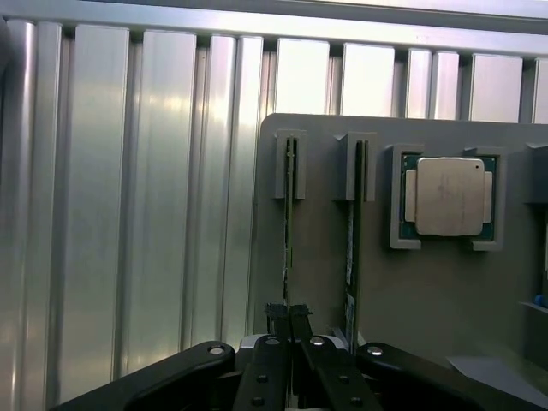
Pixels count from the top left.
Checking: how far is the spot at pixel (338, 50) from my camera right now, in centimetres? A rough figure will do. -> Roughly 20 cm.
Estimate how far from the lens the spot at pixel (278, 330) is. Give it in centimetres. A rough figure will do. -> 12 cm from the camera.
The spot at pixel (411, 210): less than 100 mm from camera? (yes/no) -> No.
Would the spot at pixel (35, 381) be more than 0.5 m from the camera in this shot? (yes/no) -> No.
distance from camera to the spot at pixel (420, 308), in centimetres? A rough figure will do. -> I'd say 20 cm.
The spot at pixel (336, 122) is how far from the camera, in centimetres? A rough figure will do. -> Estimated at 20 cm.
